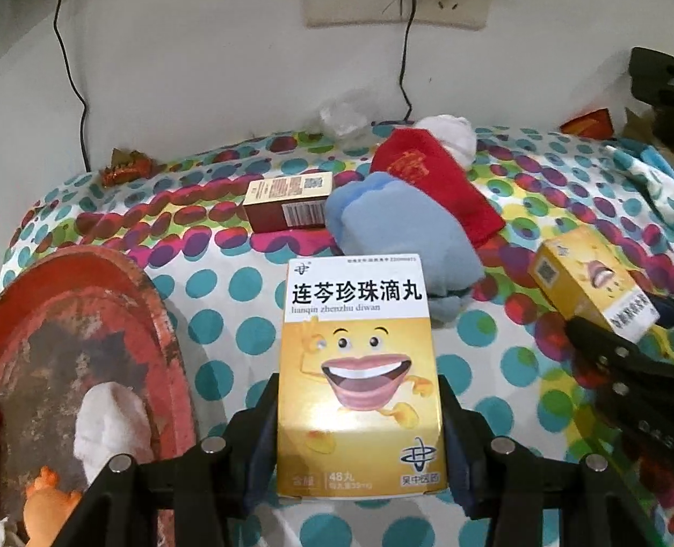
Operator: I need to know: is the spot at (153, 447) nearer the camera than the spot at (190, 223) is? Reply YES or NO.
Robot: YES
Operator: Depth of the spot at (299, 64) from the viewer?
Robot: About 10.4 in
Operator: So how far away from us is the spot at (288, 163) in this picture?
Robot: About 11.2 in
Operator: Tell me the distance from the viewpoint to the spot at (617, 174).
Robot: About 9.9 in
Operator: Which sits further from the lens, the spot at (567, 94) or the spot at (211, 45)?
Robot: The spot at (567, 94)
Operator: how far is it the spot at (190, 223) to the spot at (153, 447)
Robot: About 6.7 in
